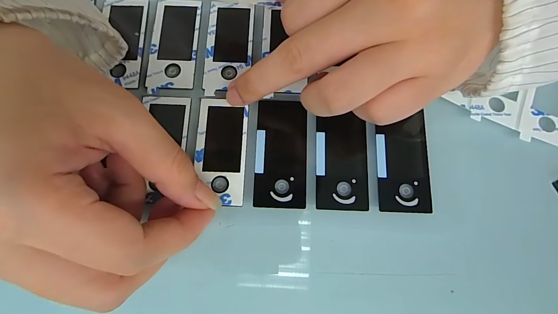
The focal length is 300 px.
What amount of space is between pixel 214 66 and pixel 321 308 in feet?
2.656

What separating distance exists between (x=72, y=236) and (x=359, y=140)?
133mm

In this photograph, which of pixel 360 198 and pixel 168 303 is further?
pixel 168 303

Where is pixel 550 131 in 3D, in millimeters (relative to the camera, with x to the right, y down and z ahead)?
(150, -14, 163)

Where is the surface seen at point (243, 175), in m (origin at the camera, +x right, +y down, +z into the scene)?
(-0.019, 0.010, 0.157)

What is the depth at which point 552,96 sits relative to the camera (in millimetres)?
171

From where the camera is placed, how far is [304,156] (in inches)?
6.31

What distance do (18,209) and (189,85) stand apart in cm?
10.5

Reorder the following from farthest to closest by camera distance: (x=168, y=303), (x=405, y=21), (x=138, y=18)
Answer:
(x=168, y=303)
(x=138, y=18)
(x=405, y=21)

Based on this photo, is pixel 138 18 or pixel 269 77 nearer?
pixel 269 77

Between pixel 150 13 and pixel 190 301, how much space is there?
84.6 centimetres

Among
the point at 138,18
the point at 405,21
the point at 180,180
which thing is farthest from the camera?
the point at 138,18

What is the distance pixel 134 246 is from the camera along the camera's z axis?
0.107 meters

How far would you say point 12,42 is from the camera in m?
0.105

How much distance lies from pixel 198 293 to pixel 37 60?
2.873ft

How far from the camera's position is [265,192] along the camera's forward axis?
0.509ft

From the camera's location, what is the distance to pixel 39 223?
88mm

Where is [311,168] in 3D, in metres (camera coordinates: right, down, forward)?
(0.017, 0.006, 0.159)

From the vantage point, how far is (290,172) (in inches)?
6.24

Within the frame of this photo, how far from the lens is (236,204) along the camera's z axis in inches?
6.01

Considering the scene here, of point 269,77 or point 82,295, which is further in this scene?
point 269,77

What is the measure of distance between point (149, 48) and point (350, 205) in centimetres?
14.6

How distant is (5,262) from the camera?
9.2 centimetres
